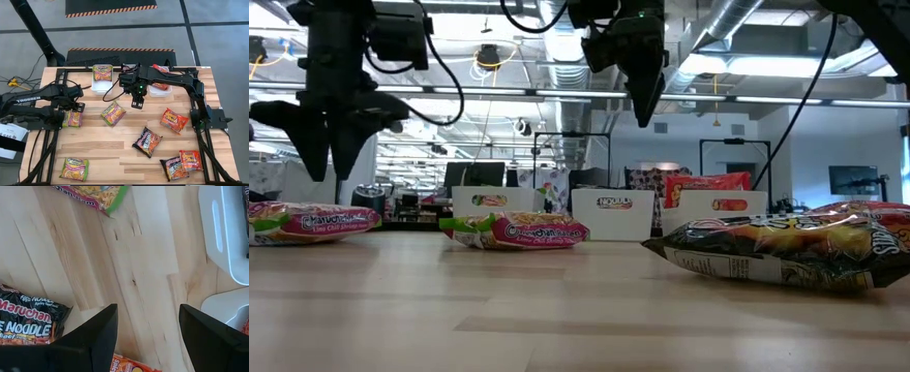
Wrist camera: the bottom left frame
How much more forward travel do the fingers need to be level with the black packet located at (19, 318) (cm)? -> 13.0 cm
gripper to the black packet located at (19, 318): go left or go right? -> Left
